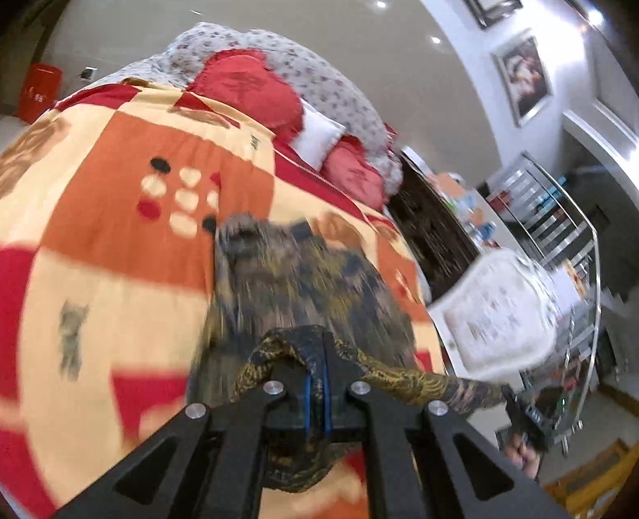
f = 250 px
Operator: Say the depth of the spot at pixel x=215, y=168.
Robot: The distance from the camera to the spot at pixel x=215, y=168 is 337 millimeters.
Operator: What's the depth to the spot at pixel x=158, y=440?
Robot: The depth of the spot at pixel x=158, y=440 is 44 millimeters.
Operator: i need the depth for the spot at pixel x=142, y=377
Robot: The estimated depth of the spot at pixel x=142, y=377 from the camera is 151 millimeters.
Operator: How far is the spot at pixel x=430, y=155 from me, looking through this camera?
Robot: The spot at pixel x=430, y=155 appears at a camera distance of 1669 millimeters.
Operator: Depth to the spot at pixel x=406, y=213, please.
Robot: From where the picture was taken, the spot at pixel x=406, y=213 is about 1487 millimeters away.
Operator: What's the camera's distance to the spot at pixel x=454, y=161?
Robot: Along the camera's viewing axis, the spot at pixel x=454, y=161 is 1761 millimeters out.
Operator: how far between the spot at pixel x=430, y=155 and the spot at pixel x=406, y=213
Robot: The segment joining the spot at pixel x=430, y=155 and the spot at pixel x=406, y=213 has a length of 628 millimeters.
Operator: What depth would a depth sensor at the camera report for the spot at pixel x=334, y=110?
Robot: The range from the camera to the spot at pixel x=334, y=110 is 955 millimeters.
